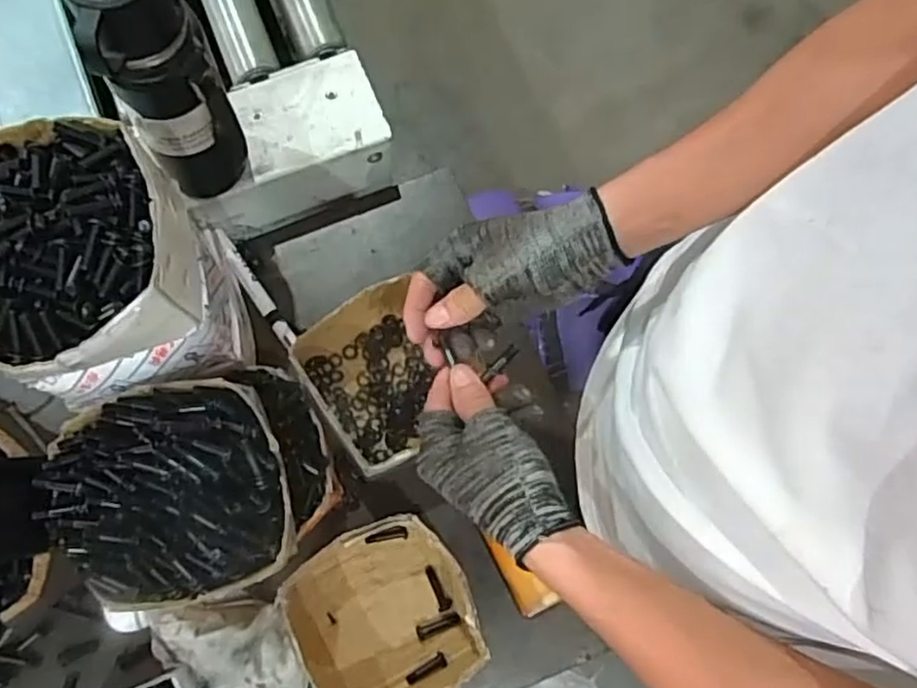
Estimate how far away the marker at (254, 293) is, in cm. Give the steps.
Edge pixels: (212, 230), (294, 347)
Real size across the line of sight ≈ 13.8 cm
Apparent size = √((294 - 212)² + (347 - 230)²) = 143 px
Focal length ≈ 690 px
Depth = focal length · real size / apparent size = 690 · 13.8 / 143 = 66.6 cm
